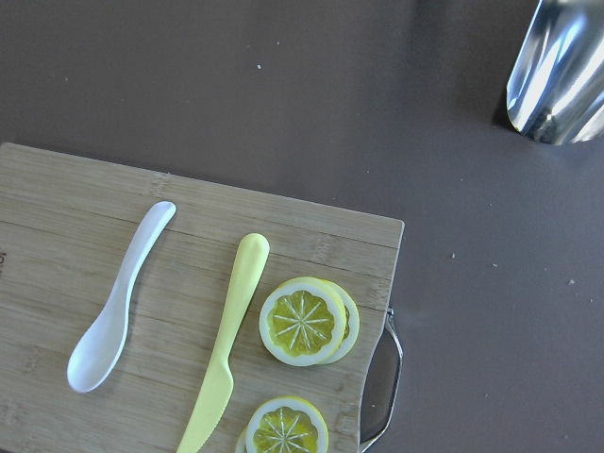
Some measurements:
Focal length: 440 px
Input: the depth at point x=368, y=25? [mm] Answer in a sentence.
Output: The depth of point x=368, y=25 is 330 mm.
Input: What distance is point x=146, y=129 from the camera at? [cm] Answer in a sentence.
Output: Point x=146, y=129 is at a depth of 35.3 cm.
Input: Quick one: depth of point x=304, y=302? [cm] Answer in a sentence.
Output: From the viewpoint of this photo, point x=304, y=302 is 29.8 cm away.
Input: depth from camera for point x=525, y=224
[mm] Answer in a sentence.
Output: Looking through the camera, point x=525, y=224 is about 307 mm away.
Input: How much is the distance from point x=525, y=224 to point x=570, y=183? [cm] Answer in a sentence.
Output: As the crow flies, point x=525, y=224 to point x=570, y=183 is 4.2 cm.
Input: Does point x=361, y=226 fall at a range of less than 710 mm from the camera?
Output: yes
